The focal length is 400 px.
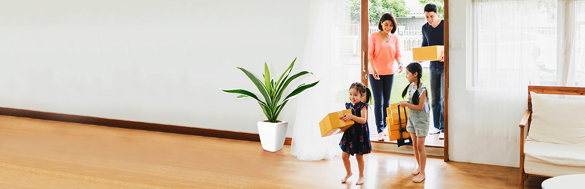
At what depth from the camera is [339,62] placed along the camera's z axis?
3.95 metres

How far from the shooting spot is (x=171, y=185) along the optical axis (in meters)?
3.08

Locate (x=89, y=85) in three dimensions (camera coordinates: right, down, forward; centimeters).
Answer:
(-293, -13, 583)

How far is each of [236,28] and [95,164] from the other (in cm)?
208

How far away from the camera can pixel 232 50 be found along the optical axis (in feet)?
15.6

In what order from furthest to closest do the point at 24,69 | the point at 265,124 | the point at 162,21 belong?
the point at 24,69 > the point at 162,21 > the point at 265,124

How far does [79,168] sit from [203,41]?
205cm

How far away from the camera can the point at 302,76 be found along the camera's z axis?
168 inches

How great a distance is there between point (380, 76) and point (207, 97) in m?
2.12

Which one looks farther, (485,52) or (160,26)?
(160,26)

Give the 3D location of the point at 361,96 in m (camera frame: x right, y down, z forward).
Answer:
(0.52, 0.02, 3.01)

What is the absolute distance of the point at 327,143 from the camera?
3.91 m

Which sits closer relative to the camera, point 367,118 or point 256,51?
point 367,118

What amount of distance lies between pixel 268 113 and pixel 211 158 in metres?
0.77

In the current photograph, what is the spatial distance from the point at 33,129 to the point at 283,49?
12.1 feet

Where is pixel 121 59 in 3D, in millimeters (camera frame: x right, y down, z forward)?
(-2350, -475, 5535)

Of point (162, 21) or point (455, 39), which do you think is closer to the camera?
point (455, 39)

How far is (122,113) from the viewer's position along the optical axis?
562 centimetres

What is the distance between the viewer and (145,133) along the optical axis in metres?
5.29

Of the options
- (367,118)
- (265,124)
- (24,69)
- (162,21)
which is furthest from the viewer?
(24,69)

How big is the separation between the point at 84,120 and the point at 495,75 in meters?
5.40

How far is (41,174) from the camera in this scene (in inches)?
131

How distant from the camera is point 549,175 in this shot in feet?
8.69
